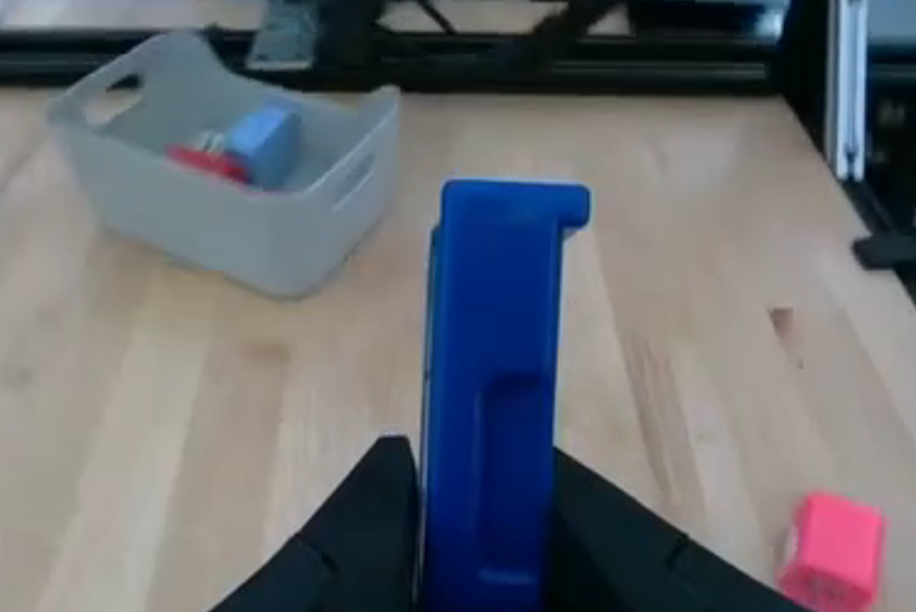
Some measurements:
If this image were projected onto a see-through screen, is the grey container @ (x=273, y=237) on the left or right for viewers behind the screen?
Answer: right
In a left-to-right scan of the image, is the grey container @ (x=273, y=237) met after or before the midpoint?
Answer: before
